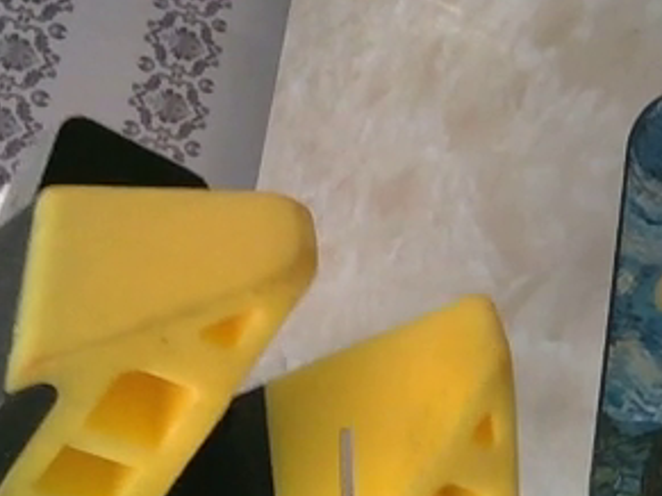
### Judging by depth only, is point [126, 303] nearer to the viewer than point [456, 481]?
yes

### From the camera's point of view, how much farther is point [558, 485] than point [167, 176]?
~15.4 cm

### What distance is point [465, 431] from the camera at?
~13.3 cm

### Looking at this photo, what's the depth of point [401, 344]?
~14.9 cm

### In this picture, how far from the camera is point [135, 415]?
~11.6 cm

### In three-dimensional space, how far apart are point [465, 431] and point [167, 176]?
~10.4 cm

